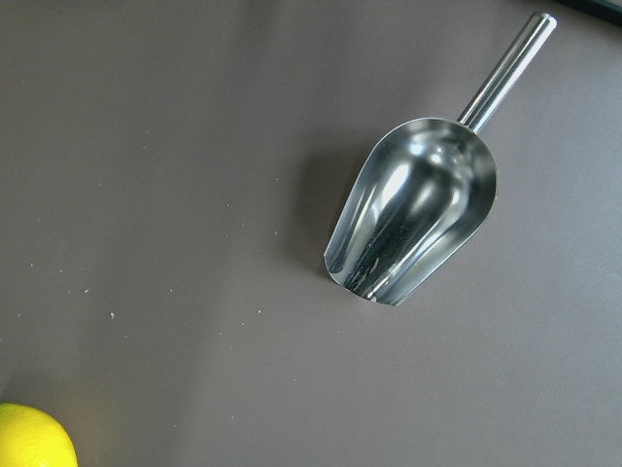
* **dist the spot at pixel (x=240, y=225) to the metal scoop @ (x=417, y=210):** 5 in
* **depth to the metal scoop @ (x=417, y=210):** 13 in
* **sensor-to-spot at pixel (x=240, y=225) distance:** 14 in
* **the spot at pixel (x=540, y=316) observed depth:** 15 in
